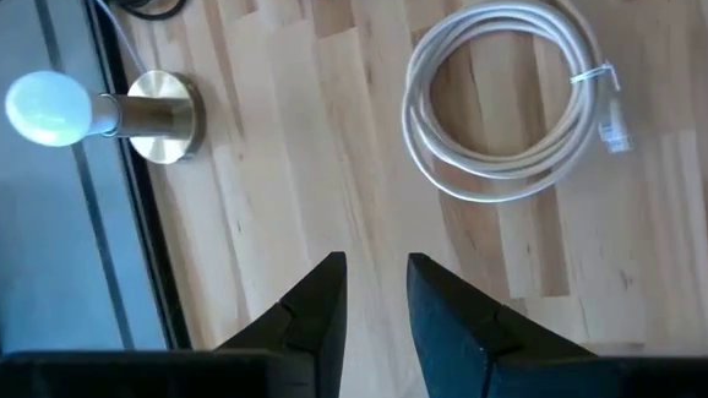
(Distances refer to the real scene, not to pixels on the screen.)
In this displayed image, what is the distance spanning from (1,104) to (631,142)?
2510 mm

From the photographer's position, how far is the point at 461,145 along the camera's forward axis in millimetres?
326

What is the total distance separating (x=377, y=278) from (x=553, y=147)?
18.3 centimetres

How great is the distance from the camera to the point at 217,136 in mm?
411

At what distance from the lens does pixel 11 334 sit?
2.089 metres

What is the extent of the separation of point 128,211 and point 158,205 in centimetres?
3.5

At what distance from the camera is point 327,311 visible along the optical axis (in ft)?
0.231

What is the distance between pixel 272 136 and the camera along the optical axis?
0.388 meters

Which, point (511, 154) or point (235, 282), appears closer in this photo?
point (511, 154)

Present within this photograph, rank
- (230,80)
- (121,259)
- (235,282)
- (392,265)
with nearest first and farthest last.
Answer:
(392,265) → (230,80) → (235,282) → (121,259)

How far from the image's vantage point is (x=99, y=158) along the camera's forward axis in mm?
1684

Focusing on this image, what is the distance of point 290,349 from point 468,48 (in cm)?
30.9

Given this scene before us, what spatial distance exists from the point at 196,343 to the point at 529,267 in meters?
0.376

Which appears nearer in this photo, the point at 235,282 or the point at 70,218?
the point at 235,282

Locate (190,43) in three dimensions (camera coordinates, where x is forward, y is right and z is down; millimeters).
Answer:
(407, -168, -160)

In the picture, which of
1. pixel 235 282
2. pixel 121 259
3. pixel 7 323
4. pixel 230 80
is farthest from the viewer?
pixel 7 323

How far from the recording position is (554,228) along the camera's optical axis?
1.017ft

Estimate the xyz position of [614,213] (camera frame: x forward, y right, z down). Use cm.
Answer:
(29.4, 19.2, 1.1)

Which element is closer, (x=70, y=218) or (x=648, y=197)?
(x=648, y=197)

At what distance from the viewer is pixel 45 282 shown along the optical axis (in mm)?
1920

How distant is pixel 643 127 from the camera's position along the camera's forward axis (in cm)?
28.1

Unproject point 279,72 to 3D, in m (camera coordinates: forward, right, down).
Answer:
(0.376, -0.070, -0.119)

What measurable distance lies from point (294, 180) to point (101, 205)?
1.702 metres
